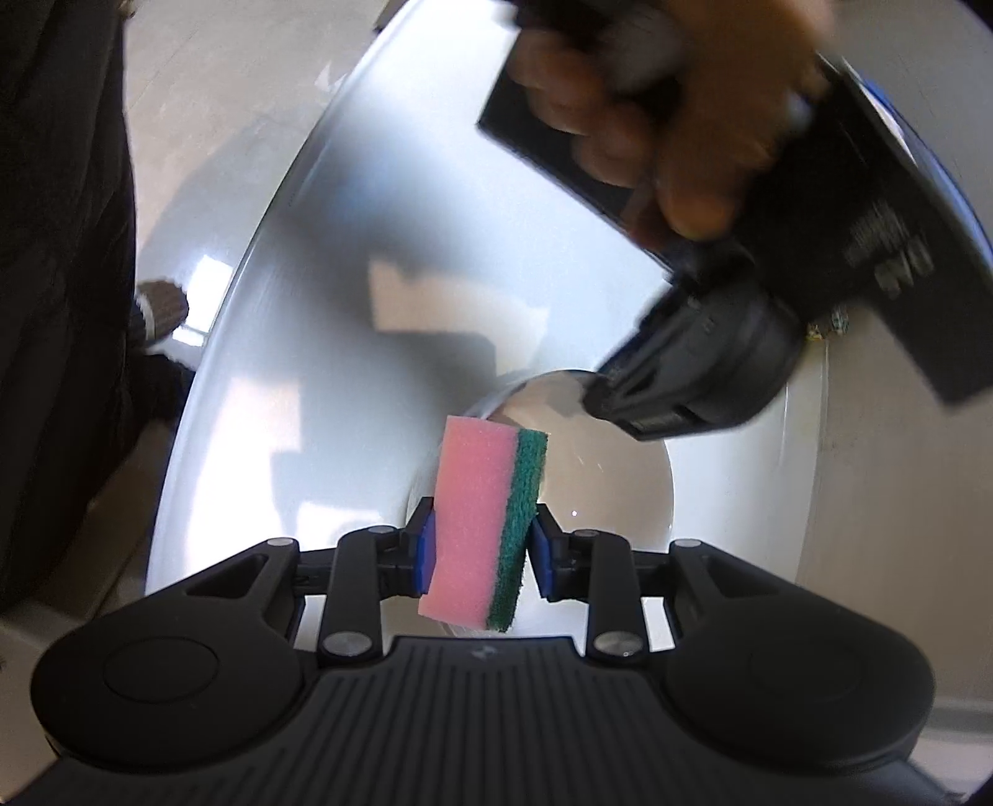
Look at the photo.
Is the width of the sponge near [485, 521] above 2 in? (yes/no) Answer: No
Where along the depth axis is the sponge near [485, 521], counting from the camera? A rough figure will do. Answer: Its depth is about 12 cm.
